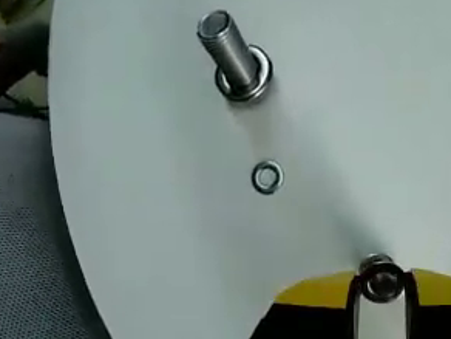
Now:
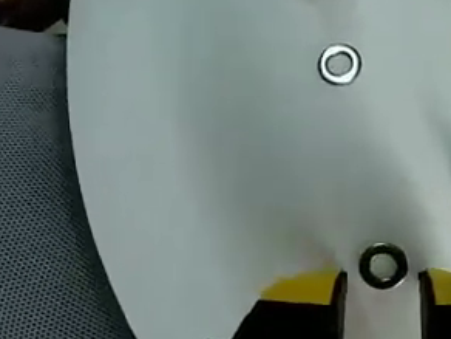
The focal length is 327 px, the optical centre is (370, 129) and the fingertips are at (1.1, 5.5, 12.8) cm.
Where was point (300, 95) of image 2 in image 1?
[239, 201]
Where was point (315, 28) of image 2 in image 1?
[247, 146]
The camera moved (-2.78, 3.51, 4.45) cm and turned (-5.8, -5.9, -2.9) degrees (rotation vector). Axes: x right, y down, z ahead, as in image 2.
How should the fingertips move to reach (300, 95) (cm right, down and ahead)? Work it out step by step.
In image 1: (239, 201)
Lens distortion: too large to triangulate
Depth by eye ≈ 14.0 cm
Right of the camera = (x − centre x) × depth / focal length = (300 − 370) × 14.0 / 327 = -3.0 cm
Down from the camera = (y − centre y) × depth / focal length = (95 − 129) × 14.0 / 327 = -1.5 cm
From the fingertips = (right, down, depth) − fingertips = (-3.0, -1.5, 14.0) − (1.1, 5.5, 12.8) = (-4.1, -7.0, 1.2) cm
Between the fingers? no
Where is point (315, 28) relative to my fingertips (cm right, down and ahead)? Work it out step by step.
In image 1: (247, 146)
Lens distortion: small
Corrected for the turn = (247, 146) rotated by (5.8, 5.9, 2.9) degrees = (284, 108)
Disparity in y = 108 − 28 = 80 px
Pixels from centre = 108 − 129 = -21 px
Depth = (focal length × move down − pixels from centre × move ahead) / disparity = (327 × 3.51 − (-21) × 4.45) / 80 = (1147.77 − (-93.45)) / 80 = 1241.22 / 80 = 15.5 cm
Right of the camera ≈ -2.7 cm
Down from the camera ≈ -5.0 cm
From the fingertips = (right, down, depth) − fingertips = (-2.7, -5.0, 15.5) − (1.1, 5.5, 12.8) = (-3.8, -10.5, 2.7) cm
Between the fingers? no
